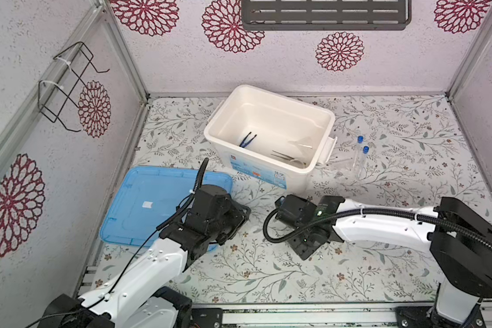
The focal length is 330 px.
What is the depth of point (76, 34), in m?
0.871
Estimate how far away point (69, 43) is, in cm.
84.3
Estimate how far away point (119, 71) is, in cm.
112.3
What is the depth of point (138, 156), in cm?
107.4
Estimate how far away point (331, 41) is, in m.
1.120
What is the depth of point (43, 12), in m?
0.764
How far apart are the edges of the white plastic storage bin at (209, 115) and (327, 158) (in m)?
0.358
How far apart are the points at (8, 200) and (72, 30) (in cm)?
45.0
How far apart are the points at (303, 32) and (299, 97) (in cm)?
25.2
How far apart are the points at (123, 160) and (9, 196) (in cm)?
44.4
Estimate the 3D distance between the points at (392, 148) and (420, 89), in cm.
34.2
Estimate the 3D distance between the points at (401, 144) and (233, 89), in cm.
58.7
